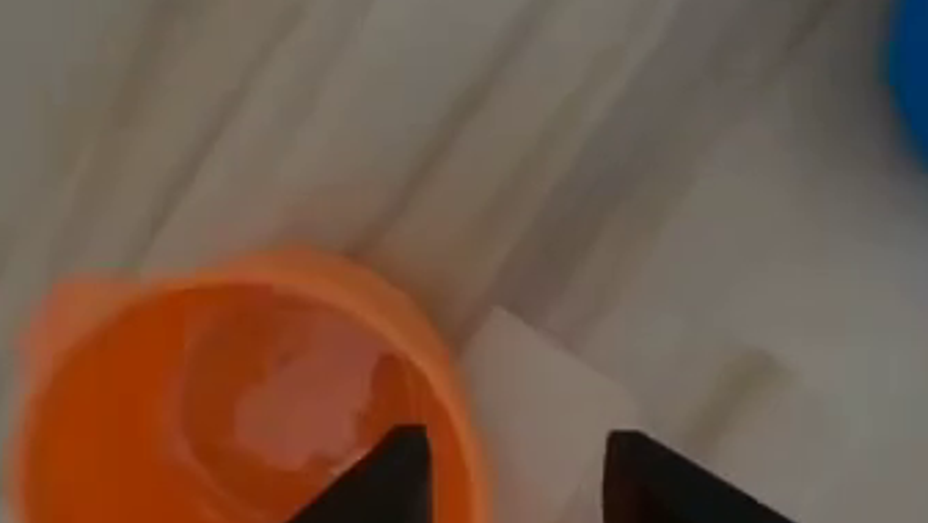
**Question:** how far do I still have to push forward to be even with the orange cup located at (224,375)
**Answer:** 91 millimeters forward.

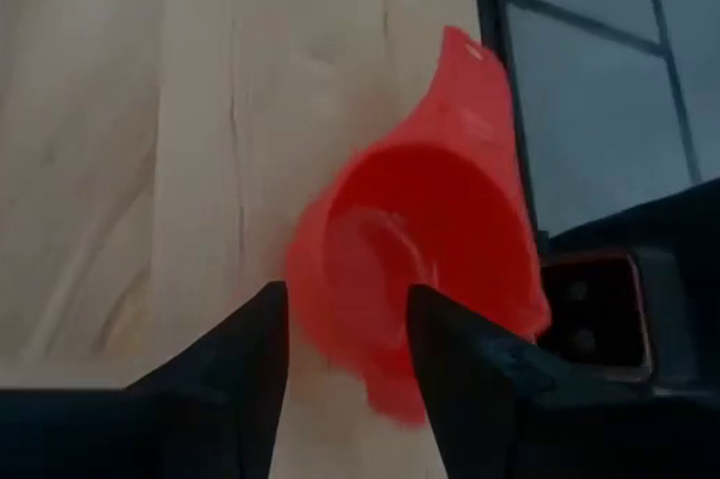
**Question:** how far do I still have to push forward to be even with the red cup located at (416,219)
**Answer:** 60 millimeters forward.

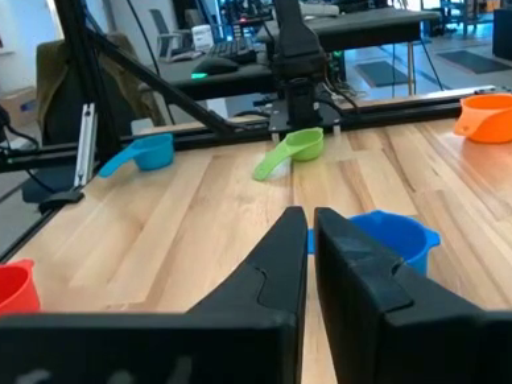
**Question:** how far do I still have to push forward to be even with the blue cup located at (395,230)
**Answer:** 227 millimeters forward.

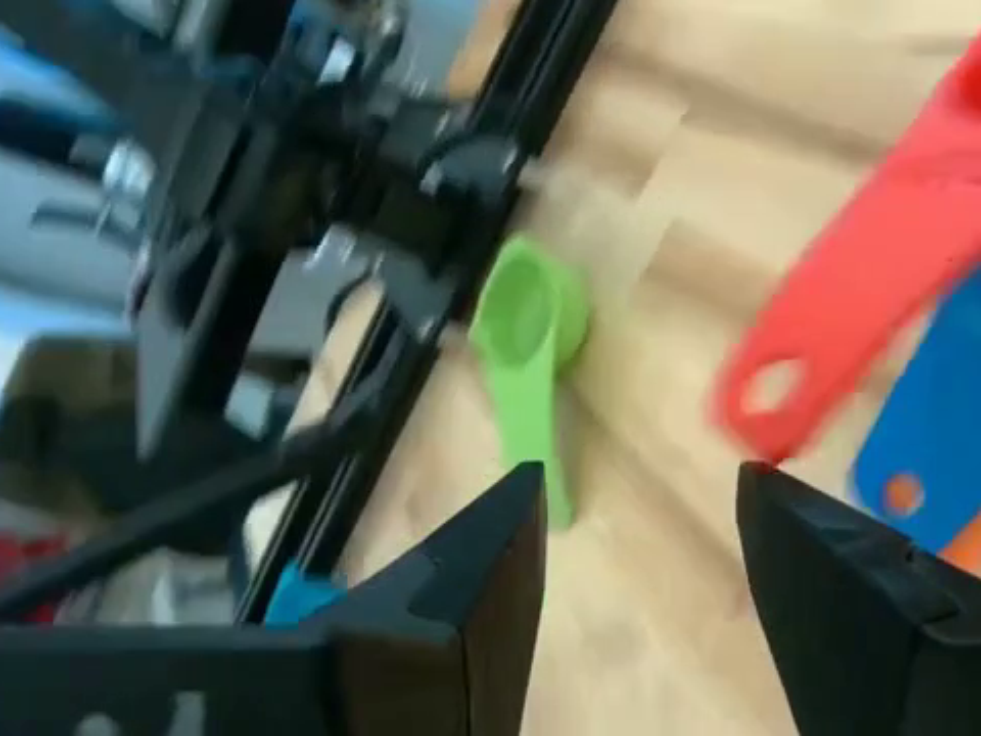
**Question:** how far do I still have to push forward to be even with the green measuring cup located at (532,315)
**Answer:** 214 millimeters forward.

